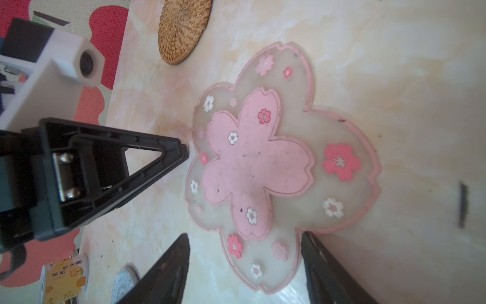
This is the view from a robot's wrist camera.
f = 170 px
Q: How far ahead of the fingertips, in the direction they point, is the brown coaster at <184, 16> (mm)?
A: 185 mm
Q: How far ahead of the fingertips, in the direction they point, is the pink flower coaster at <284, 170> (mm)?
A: 30 mm
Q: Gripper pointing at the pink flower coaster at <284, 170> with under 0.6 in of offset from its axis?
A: no
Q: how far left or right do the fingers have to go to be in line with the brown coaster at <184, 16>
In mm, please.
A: 72 mm to the left
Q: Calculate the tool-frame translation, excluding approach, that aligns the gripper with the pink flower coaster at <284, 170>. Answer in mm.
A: 26 mm to the right and 27 mm up
